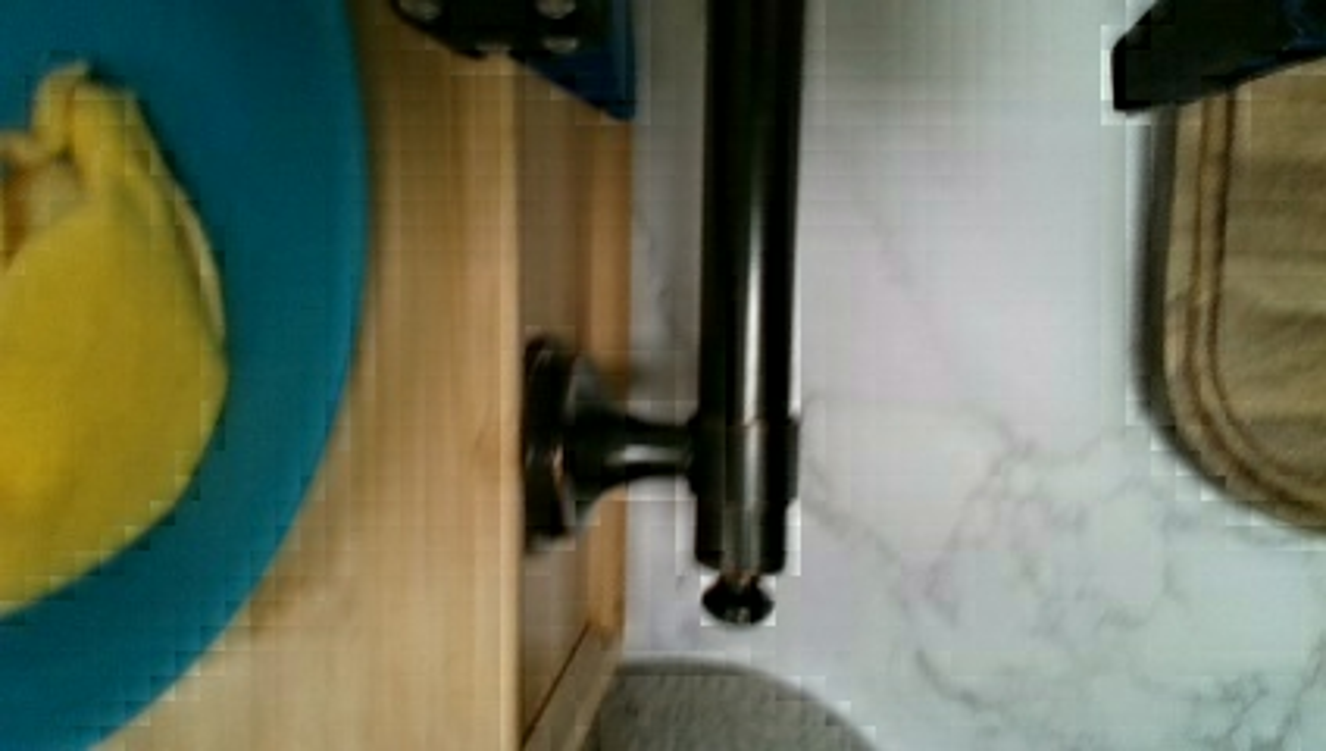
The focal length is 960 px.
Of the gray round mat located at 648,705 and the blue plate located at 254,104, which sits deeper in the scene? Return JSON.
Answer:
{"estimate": "gray round mat"}
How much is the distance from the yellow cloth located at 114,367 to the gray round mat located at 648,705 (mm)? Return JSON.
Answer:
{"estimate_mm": 191}
